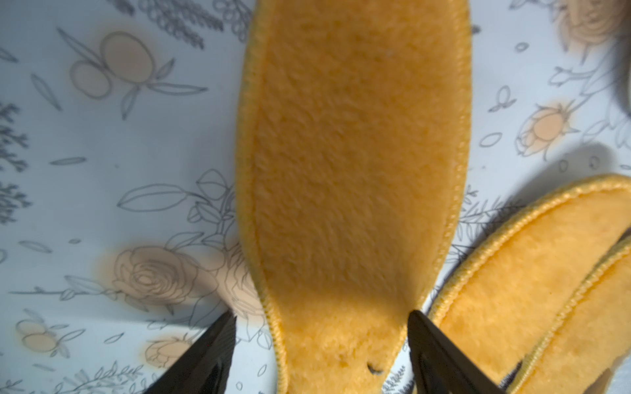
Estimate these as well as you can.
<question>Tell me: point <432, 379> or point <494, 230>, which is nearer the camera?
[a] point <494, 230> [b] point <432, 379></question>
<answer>[b] point <432, 379></answer>
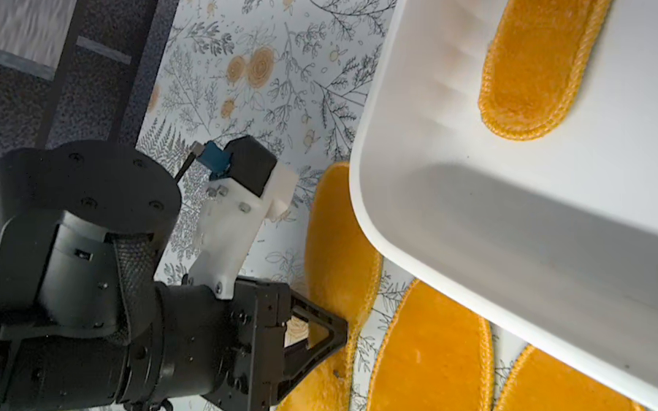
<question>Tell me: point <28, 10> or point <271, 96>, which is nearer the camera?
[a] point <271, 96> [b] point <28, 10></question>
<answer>[a] point <271, 96></answer>
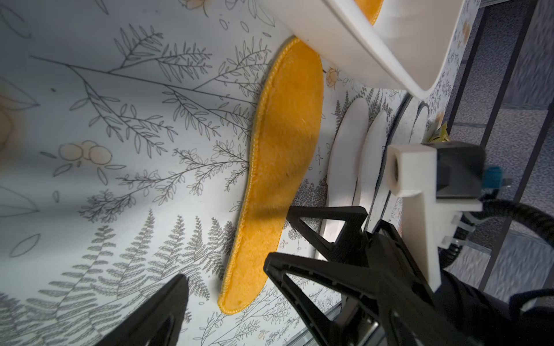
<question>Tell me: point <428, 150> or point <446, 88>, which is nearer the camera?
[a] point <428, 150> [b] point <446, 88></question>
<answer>[a] point <428, 150></answer>
